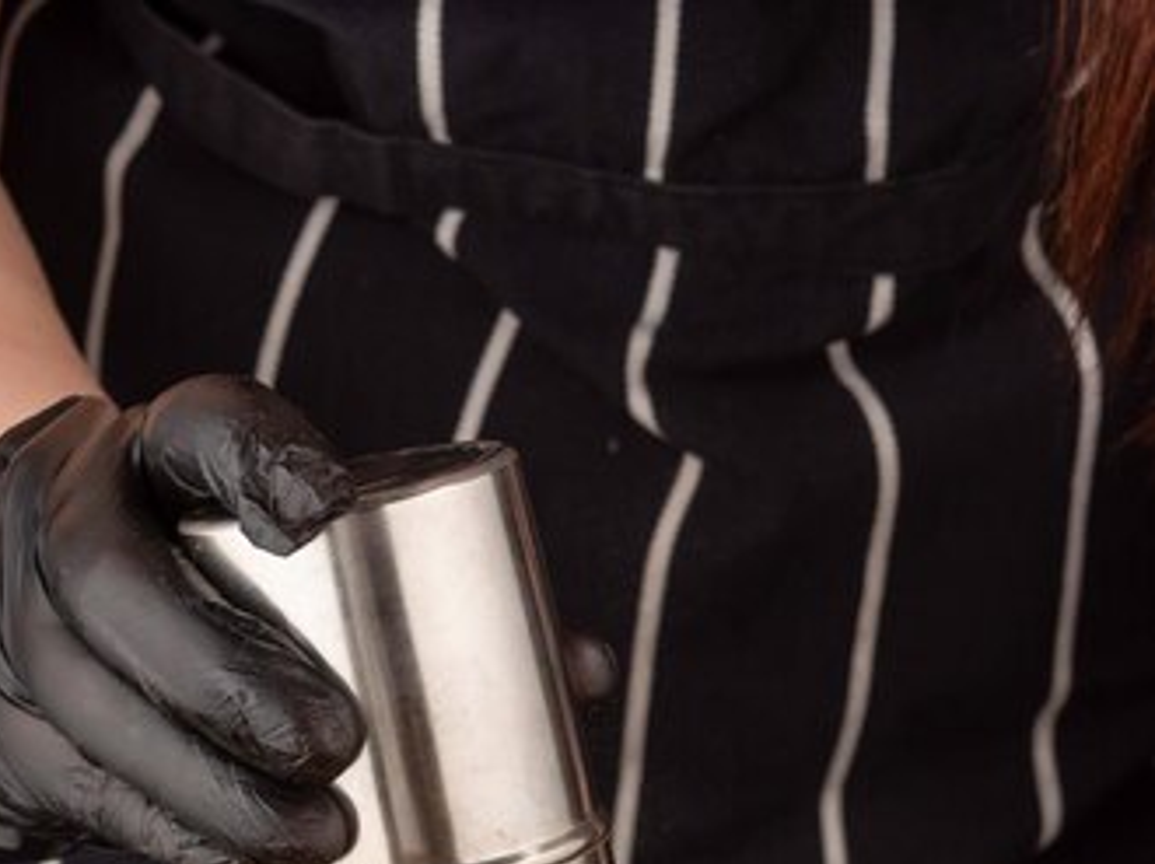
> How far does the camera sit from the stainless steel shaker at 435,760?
About 117.6 cm.
